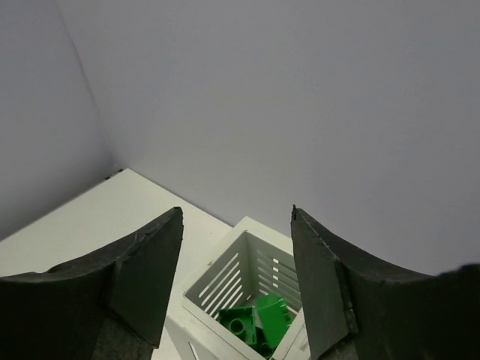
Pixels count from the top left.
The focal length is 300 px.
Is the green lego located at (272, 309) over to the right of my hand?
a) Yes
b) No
a)
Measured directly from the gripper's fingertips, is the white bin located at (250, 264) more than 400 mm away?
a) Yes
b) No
b)
